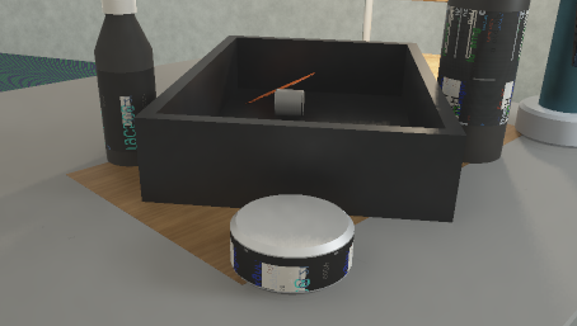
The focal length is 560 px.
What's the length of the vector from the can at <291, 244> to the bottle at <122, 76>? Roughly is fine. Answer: 259 mm
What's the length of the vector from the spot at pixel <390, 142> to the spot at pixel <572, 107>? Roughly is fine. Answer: 303 mm
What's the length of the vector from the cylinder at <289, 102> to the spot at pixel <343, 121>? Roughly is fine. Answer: 70 mm
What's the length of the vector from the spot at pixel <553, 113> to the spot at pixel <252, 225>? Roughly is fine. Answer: 414 mm
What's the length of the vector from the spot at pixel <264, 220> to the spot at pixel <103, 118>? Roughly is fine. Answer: 242 mm
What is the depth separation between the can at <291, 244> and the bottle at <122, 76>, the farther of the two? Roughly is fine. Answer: 164 mm
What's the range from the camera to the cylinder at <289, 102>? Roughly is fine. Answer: 680 mm
